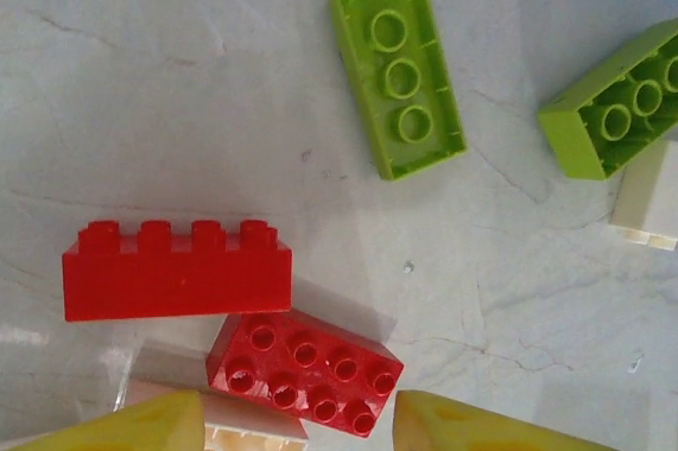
<question>Scanning this photo from top to bottom, which of the lime green brick at (388, 40) or the red lego at (156, 272) do you reach last? Answer in JSON.</question>
<answer>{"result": "the red lego"}</answer>
<question>If the robot visits the red lego at (156, 272) first and then the lime green brick at (388, 40), which way does it travel between them, left or right? Answer in JSON.</question>
<answer>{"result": "right"}</answer>
<question>If the photo were flipped upside down, which of the red lego at (156, 272) or the lime green brick at (388, 40) would end up nearer the top edge? Answer in JSON.</question>
<answer>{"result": "the red lego"}</answer>
<question>Which arrow key, left or right, moves a cursor on this image from the red lego at (156, 272) toward the lime green brick at (388, 40)? Answer in JSON.</question>
<answer>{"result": "right"}</answer>
